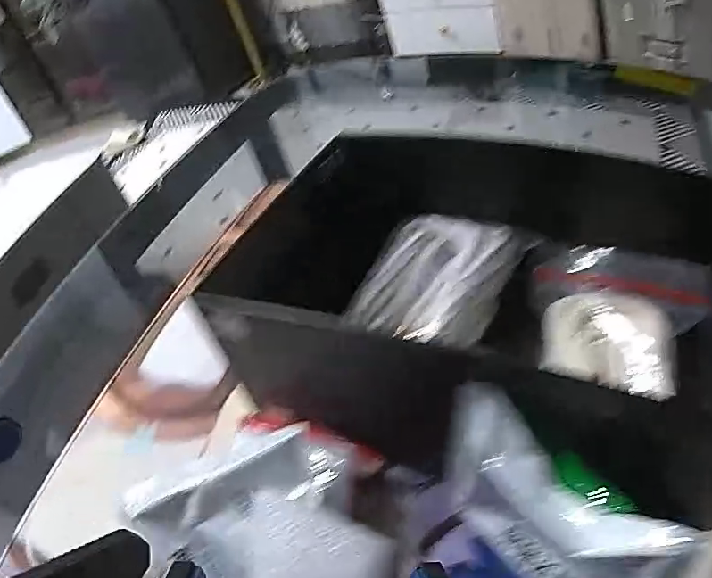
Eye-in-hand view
the spot at (136, 359) distance from lens ... 0.28 m
range the spot at (648, 44) to the spot at (170, 78) ... 1.64 m
the spot at (648, 44) z distance from camera ... 1.28 m
farther from viewpoint the spot at (170, 78) vs the spot at (121, 568) ... the spot at (170, 78)
the spot at (83, 34) distance from lens ... 1.92 m
